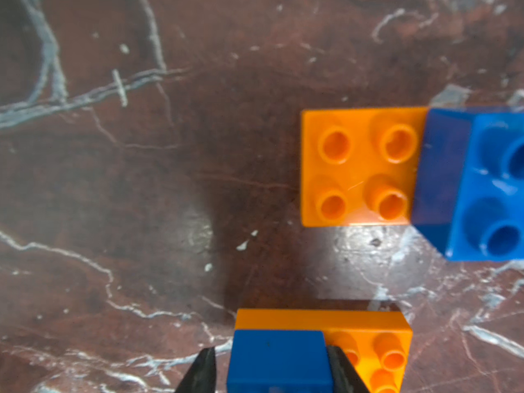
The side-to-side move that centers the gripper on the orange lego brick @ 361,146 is 1.0 inches to the right.
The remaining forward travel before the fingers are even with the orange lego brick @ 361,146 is 0.4 inches.
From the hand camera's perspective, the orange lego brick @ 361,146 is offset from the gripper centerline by 2.6 inches up.
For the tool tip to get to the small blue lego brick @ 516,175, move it 2.0 inches to the right, 2.7 inches up and 0.4 inches back.
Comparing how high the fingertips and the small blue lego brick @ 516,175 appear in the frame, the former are lower.
